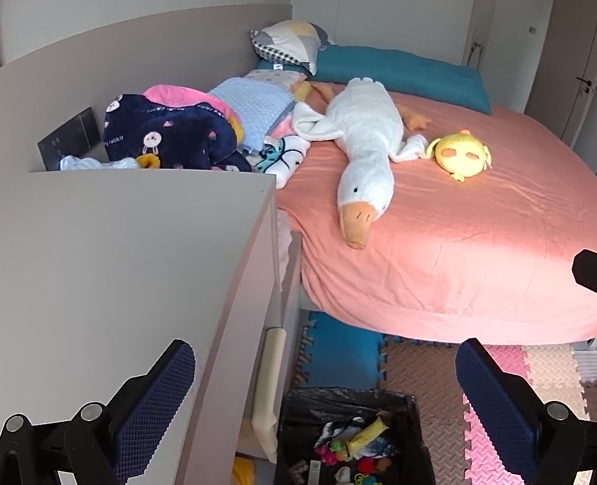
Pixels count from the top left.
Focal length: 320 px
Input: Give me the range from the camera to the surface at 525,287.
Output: Roughly 29.8 inches.
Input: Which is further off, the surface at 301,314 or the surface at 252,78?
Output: The surface at 252,78.
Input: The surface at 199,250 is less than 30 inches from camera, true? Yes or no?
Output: Yes.
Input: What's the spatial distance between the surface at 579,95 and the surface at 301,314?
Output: Roughly 105.9 inches.
